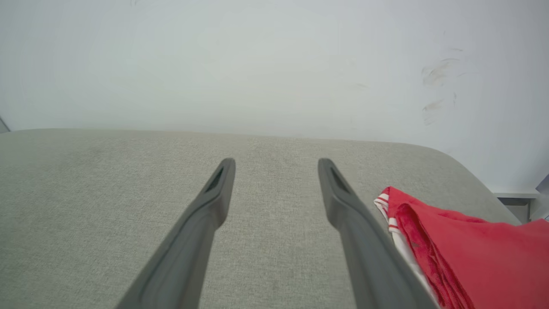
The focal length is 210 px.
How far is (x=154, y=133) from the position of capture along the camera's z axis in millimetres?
460

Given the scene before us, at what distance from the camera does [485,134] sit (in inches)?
22.72

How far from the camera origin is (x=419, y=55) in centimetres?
48.9

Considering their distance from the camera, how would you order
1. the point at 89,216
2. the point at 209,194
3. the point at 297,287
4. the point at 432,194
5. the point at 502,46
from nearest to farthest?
1. the point at 209,194
2. the point at 297,287
3. the point at 89,216
4. the point at 432,194
5. the point at 502,46

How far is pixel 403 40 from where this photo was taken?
47.6 centimetres

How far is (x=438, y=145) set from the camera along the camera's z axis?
60.8 centimetres

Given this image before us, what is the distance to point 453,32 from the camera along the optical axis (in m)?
0.456

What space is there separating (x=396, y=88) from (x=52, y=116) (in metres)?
1.064

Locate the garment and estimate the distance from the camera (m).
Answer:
[472,257], 0.184 m

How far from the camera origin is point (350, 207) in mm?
79

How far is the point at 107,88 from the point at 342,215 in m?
0.753

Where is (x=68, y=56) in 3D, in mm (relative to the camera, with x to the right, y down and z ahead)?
(-567, -264, 554)

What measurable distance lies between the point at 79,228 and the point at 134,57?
0.476m

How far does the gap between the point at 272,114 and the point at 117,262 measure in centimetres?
47.5

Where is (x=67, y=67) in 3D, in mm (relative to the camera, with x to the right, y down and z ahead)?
(-587, -241, 571)

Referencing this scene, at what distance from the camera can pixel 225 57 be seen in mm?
526

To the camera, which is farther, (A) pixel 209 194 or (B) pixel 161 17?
(B) pixel 161 17

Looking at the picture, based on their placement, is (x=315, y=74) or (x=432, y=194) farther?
(x=315, y=74)
